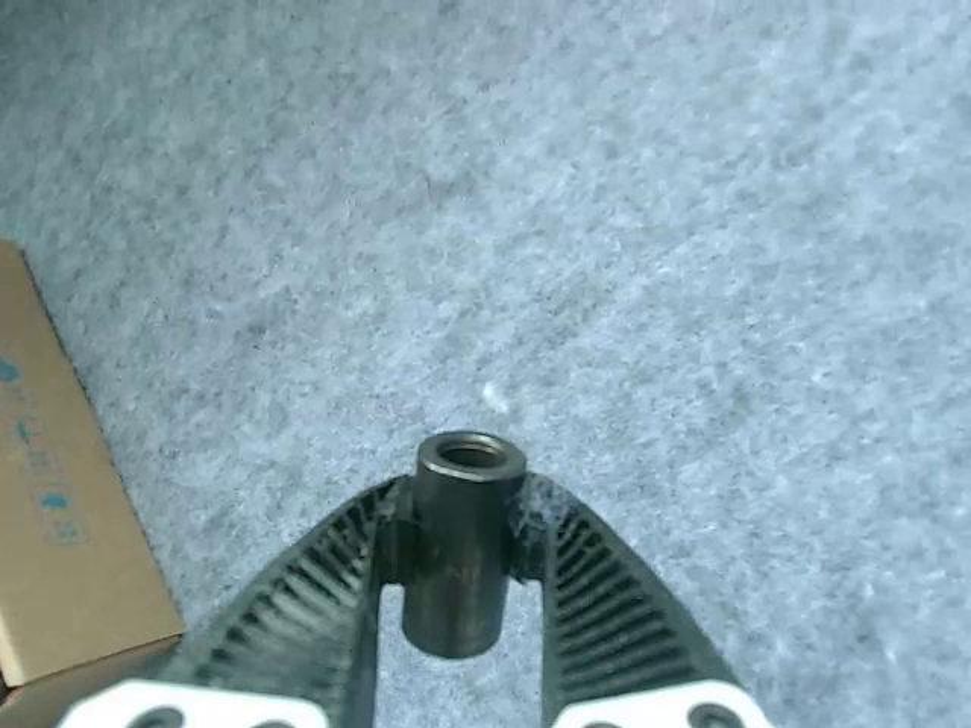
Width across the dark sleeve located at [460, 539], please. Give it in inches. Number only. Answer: 0.7
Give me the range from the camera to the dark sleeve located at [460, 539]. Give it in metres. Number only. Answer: 0.111
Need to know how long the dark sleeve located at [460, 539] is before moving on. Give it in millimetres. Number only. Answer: 40
